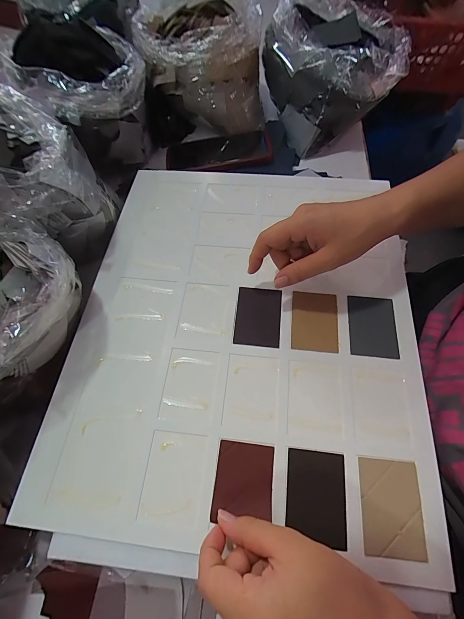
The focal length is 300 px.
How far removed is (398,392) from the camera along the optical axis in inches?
11.37

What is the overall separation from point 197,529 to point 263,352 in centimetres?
16.0

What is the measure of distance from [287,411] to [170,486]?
121 mm

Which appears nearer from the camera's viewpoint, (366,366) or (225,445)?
(225,445)

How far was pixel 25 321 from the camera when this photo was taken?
0.820 feet

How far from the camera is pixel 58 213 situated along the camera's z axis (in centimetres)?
32.4

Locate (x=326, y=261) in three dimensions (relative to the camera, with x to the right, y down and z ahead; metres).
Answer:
(0.087, -0.044, 0.280)

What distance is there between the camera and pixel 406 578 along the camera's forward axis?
230mm

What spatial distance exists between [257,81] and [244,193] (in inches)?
9.55

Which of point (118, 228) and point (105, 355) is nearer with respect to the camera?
point (105, 355)

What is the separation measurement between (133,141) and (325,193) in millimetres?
306

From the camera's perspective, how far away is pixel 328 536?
9.48 inches

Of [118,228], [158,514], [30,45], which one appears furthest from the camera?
[30,45]

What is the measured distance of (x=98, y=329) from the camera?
0.33m

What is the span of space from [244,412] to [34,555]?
229 mm

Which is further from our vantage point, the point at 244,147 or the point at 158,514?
the point at 244,147

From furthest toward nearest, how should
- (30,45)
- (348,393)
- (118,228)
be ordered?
(30,45) → (118,228) → (348,393)

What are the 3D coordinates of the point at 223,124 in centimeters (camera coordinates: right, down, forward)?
(-1.5, -31.4, 51.7)

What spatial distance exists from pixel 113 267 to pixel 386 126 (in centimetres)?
93.0

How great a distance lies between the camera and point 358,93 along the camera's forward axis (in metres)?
0.45

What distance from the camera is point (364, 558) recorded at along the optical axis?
235mm

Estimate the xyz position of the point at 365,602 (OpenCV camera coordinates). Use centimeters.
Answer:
(8.1, 17.8, 18.4)

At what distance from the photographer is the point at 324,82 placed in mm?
448
